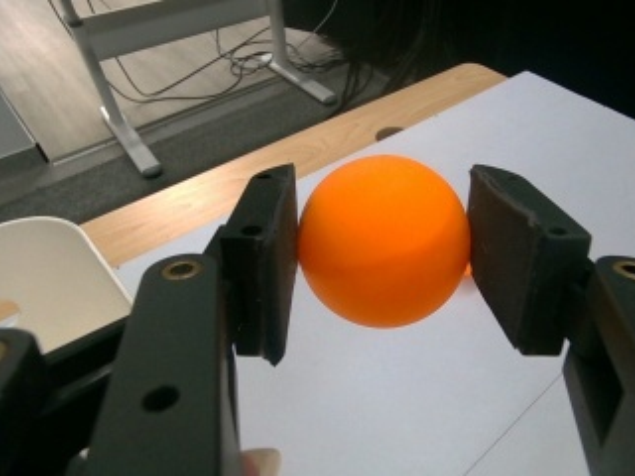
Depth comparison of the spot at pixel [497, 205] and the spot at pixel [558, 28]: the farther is the spot at pixel [558, 28].
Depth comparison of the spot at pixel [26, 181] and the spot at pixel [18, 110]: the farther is the spot at pixel [18, 110].
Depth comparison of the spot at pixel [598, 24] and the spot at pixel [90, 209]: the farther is the spot at pixel [90, 209].
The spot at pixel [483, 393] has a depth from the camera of 0.29 m.
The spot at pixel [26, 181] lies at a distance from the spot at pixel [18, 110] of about 0.56 m.
